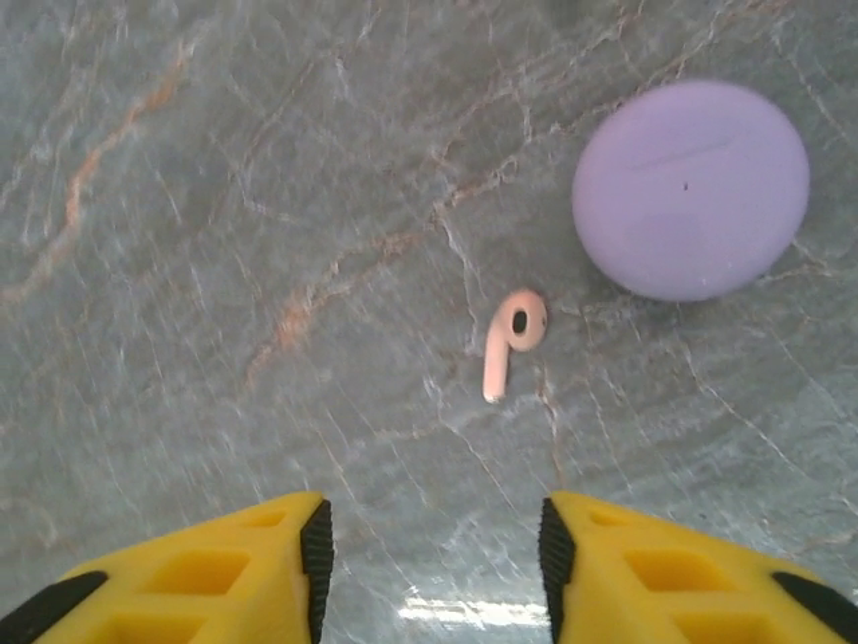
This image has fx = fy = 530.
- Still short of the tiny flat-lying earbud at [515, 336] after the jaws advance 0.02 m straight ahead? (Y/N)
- Y
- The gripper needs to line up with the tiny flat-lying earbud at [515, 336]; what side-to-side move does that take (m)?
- 0.020 m to the right
